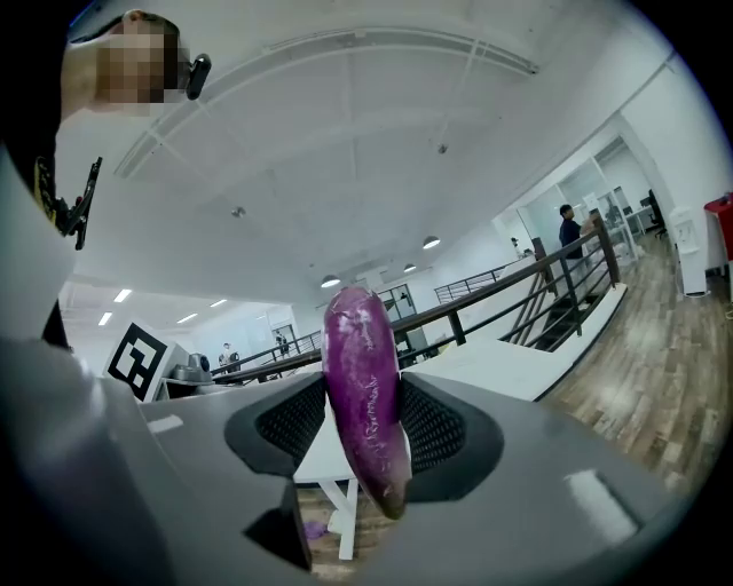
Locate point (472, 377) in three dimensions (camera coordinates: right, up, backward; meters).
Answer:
(0.430, -0.353, -0.593)

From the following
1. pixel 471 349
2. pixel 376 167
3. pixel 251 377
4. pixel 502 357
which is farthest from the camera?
pixel 376 167

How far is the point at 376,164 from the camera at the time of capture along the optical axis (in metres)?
2.822

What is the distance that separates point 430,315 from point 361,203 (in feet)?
11.109

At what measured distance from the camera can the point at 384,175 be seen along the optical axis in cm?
314.0

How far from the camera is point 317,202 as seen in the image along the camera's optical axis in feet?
10.302

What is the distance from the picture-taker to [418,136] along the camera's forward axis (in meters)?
2.445

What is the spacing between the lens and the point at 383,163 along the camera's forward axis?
2.833 meters

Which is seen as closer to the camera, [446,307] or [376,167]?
[446,307]

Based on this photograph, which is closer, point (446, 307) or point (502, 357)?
point (502, 357)

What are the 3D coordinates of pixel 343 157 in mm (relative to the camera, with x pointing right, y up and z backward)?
(-390, 2226, -2454)

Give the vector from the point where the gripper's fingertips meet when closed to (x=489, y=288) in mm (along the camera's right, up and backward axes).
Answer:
(899, 63, -990)

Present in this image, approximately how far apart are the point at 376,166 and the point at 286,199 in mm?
1775

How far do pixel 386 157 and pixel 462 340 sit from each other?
10.764 feet

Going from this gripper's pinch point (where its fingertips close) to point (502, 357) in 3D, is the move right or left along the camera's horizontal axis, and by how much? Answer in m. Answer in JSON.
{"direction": "right", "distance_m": 0.597}

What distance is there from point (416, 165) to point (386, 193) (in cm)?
91.0

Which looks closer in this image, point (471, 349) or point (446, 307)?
point (471, 349)

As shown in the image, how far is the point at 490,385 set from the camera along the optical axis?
1.607 feet

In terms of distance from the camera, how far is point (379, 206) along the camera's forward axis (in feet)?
13.064

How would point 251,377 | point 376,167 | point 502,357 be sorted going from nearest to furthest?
point 502,357, point 251,377, point 376,167

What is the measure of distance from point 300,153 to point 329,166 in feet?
1.831

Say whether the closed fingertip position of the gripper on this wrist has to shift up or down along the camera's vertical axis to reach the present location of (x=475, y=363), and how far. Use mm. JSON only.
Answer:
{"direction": "down", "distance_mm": 283}

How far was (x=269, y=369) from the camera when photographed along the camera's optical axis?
1.072 m

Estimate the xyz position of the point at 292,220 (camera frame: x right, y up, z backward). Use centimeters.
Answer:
(-151.2, 144.0, -324.3)

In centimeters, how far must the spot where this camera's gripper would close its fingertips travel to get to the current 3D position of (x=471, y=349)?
97.6

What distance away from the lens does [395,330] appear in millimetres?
1080

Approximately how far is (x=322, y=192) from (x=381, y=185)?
51.02 inches
